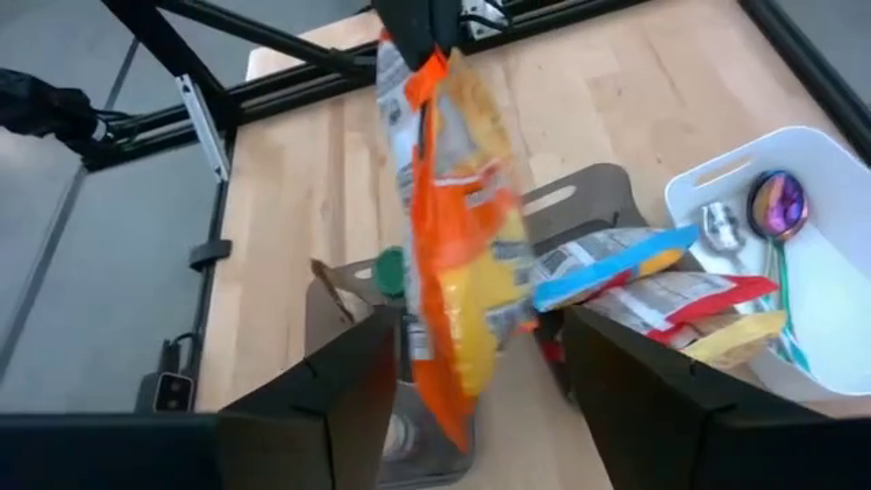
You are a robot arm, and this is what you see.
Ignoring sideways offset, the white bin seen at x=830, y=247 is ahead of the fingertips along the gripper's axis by 26.9 cm.
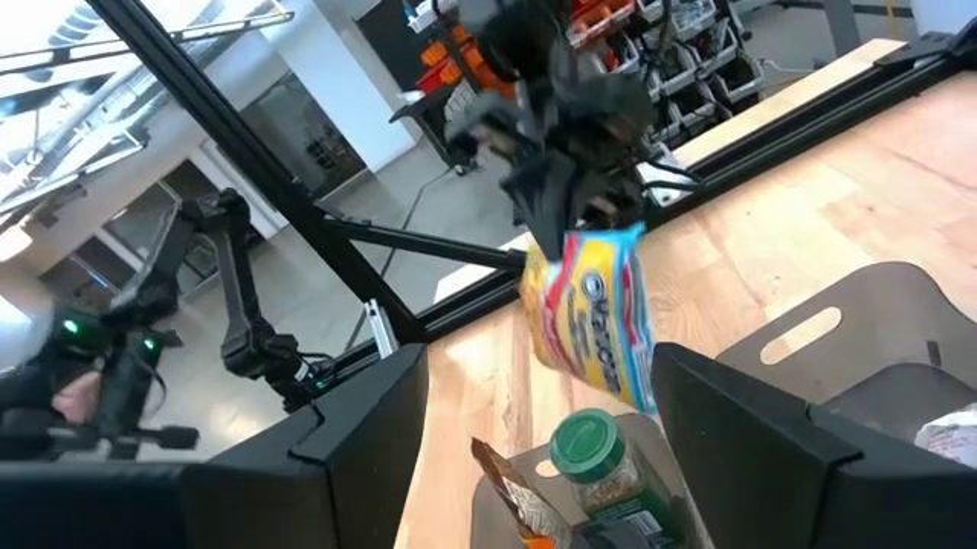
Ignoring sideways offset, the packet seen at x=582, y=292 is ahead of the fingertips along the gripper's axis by 21.0 cm.
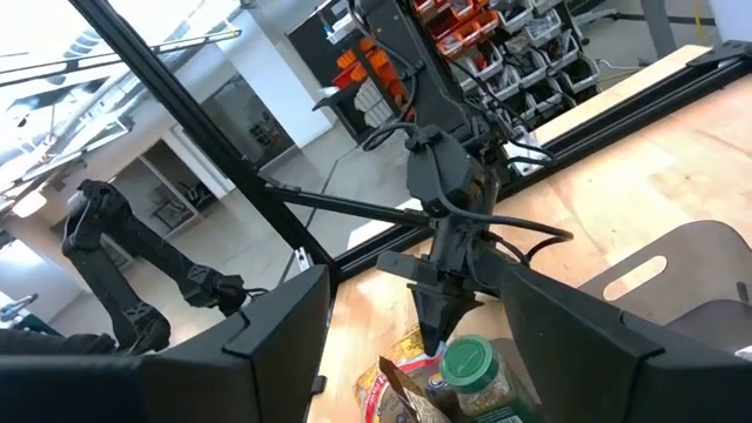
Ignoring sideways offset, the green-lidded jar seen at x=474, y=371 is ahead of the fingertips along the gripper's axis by 12.1 cm.
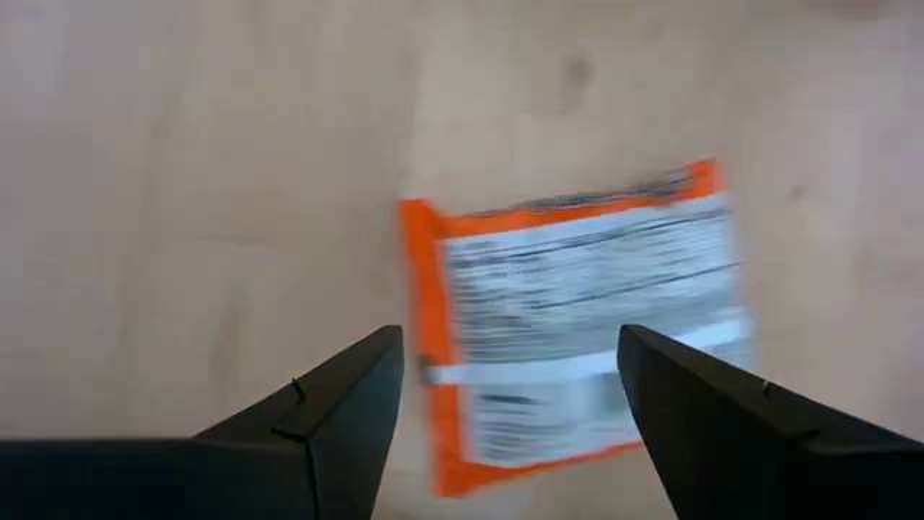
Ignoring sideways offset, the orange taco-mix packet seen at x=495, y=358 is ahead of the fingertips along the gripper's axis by 6.6 cm.
